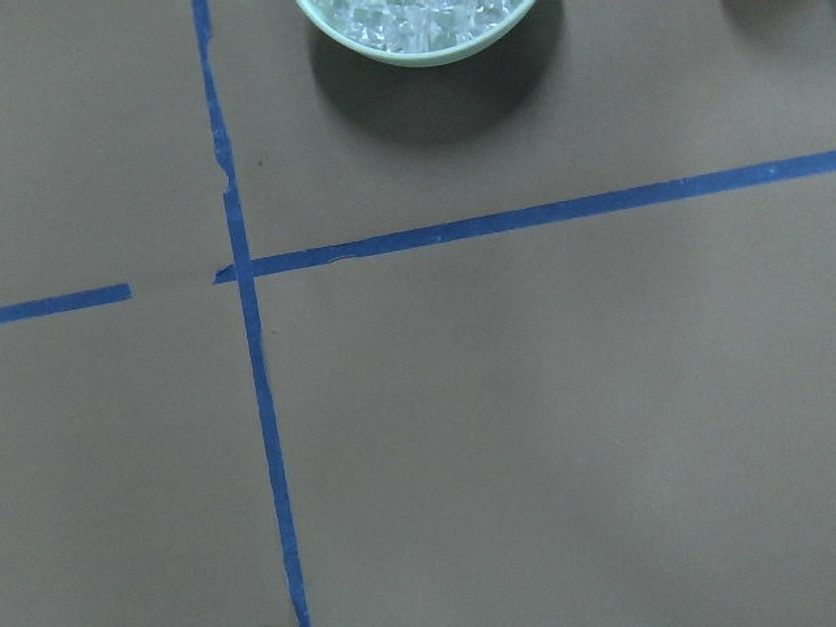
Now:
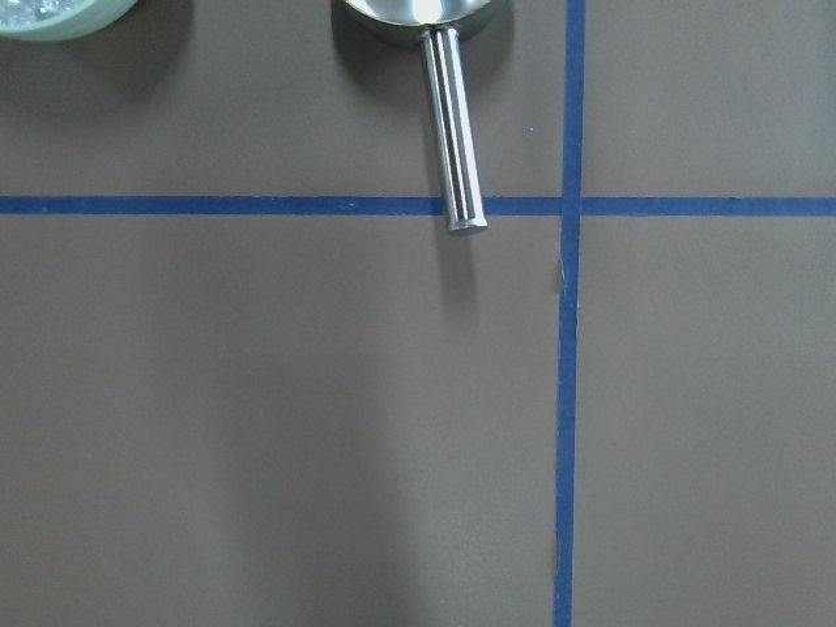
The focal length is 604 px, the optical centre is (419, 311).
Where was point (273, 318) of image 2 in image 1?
[699, 307]
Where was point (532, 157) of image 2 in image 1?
out of view
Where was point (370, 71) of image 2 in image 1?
[768, 25]
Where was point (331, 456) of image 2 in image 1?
[787, 445]
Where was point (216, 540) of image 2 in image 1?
[670, 551]
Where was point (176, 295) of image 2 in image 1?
[589, 302]
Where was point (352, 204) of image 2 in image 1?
[770, 171]
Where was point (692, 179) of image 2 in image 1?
out of view
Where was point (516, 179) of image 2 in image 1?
out of view
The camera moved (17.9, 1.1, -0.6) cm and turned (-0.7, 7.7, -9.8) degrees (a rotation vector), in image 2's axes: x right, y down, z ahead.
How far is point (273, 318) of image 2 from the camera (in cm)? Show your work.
In image 1: (699, 307)
Lens distortion: small
Without the rotation = (699, 307) rotated by (0.7, -7.7, 9.8) degrees = (603, 339)
Disparity in x = 603 - 273 = 330 px
Pixels from centre = 603 - 419 = 184 px
Depth = (focal length × move right - pixels from centre × move ahead) / disparity = (604 × 17.9 - 184 × (-0.6)) / 330 = (10811.6 - (-110.4)) / 330 = 10922 / 330 = 33.1 cm
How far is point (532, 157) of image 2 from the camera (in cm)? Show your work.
In image 1: out of view, so can't triangulate
Estimated depth ≈ 32.2 cm
